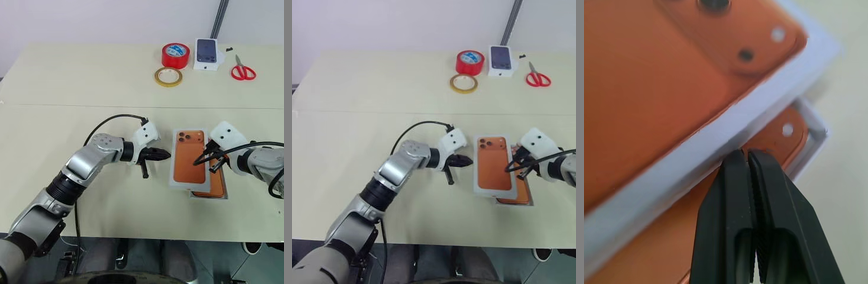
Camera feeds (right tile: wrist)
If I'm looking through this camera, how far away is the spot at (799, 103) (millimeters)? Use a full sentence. The range from the camera to the spot at (799, 103) is 118 mm.
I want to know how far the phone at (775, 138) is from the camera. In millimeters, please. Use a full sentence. The distance from the camera to the phone at (775, 138) is 108 mm.
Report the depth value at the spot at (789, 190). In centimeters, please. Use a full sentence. In camera coordinates, the spot at (789, 190) has a depth of 6.9 cm.
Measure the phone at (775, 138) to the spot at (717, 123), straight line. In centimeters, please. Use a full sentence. The distance of the phone at (775, 138) from the spot at (717, 123) is about 3.4 cm.
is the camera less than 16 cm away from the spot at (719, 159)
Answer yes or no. Yes
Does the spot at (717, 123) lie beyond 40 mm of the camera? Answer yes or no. Yes
